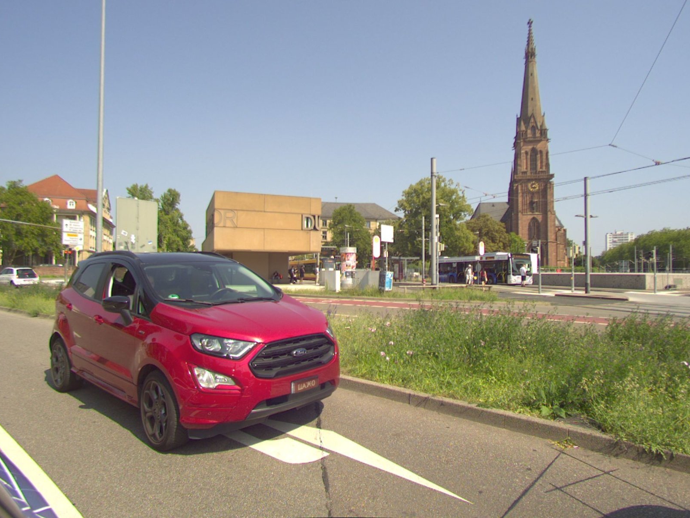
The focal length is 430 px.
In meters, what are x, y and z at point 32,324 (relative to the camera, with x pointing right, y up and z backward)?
(-8.21, -1.67, -11.35)

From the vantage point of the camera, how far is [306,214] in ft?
124

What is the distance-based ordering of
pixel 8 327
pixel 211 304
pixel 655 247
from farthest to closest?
pixel 655 247 > pixel 8 327 > pixel 211 304

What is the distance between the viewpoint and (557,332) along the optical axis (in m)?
5.85

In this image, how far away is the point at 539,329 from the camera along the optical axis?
6421 mm

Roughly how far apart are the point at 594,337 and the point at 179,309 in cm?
561

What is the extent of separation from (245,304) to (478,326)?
11.6 ft

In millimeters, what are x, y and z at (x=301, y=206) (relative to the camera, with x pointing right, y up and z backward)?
(-3860, 4427, -37545)

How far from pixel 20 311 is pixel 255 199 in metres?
23.5

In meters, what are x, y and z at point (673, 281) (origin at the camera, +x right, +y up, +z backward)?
(28.47, -1.89, -37.14)

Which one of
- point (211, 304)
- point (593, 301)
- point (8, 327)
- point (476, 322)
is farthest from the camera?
point (593, 301)

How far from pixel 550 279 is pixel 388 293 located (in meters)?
31.7

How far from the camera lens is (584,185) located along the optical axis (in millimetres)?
26870

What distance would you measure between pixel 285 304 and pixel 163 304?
109cm

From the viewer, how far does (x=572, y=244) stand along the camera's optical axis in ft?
96.6

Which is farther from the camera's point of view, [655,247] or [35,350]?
[655,247]

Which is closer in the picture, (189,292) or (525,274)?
(189,292)

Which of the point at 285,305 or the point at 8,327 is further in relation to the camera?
the point at 8,327

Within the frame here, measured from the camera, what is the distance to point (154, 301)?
12.3 ft

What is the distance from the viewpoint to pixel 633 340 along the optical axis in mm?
5704

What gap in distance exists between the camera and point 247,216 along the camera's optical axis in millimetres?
35902

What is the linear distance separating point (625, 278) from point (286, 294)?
136 ft

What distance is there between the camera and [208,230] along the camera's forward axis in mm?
40970
